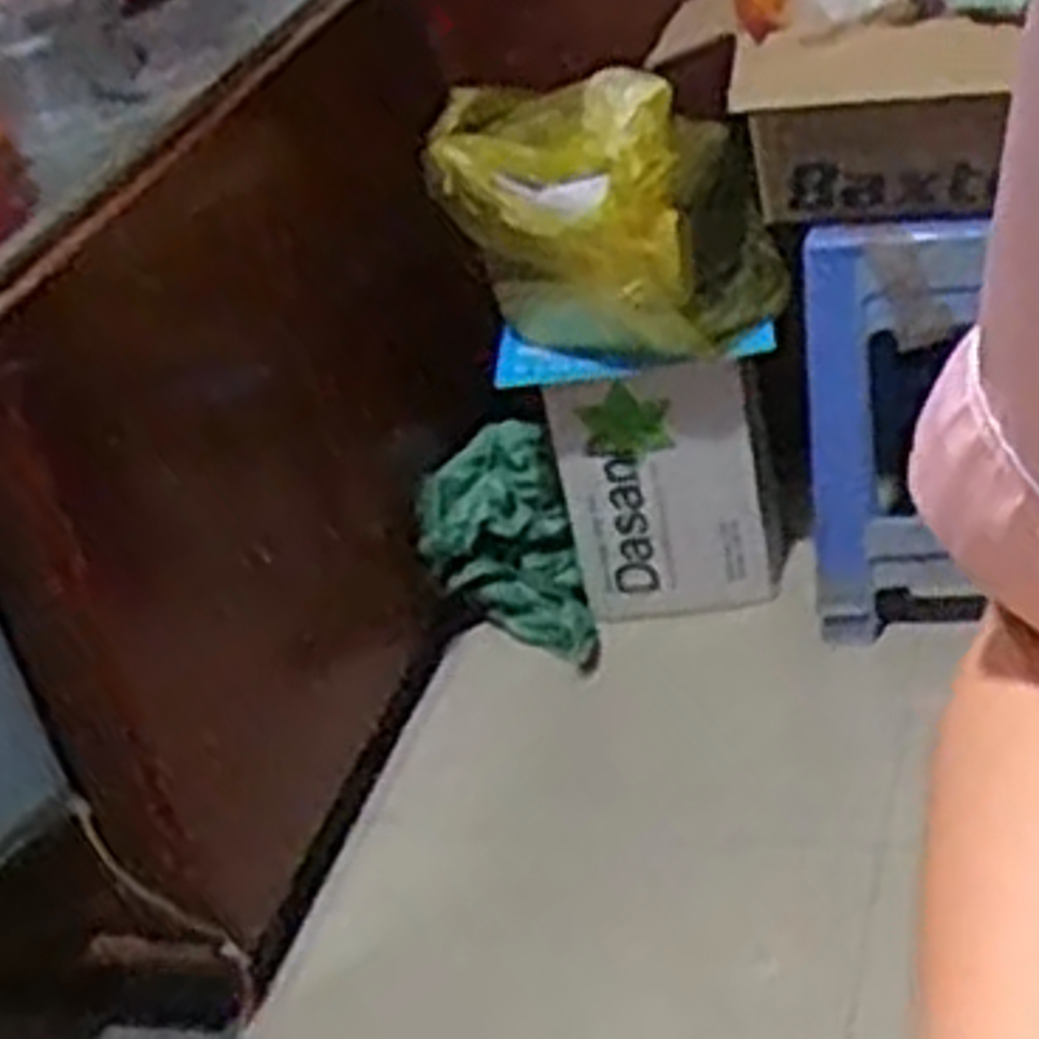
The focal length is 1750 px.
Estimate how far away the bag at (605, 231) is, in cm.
185.6
